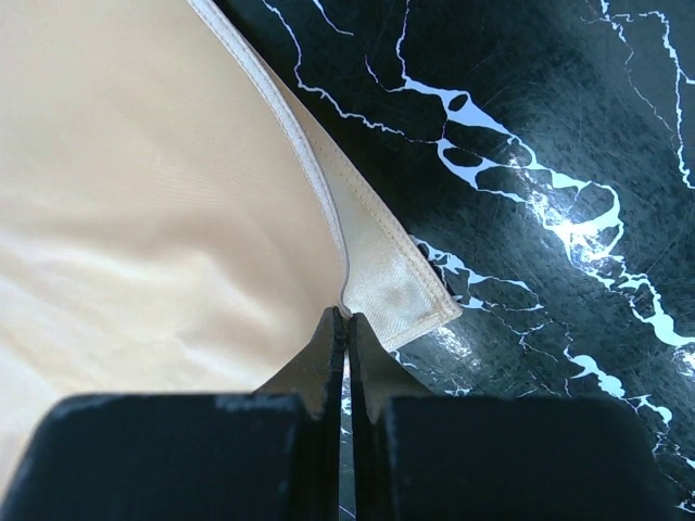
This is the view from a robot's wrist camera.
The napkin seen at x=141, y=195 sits 20 cm from the camera.
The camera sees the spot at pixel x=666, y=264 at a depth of 16 cm.
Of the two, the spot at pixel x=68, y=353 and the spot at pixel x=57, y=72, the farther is the spot at pixel x=68, y=353.
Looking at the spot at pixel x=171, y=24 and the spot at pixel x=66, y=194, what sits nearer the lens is the spot at pixel x=171, y=24.
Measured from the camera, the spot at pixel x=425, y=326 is 20 cm away.
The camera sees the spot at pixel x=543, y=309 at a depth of 18 cm.
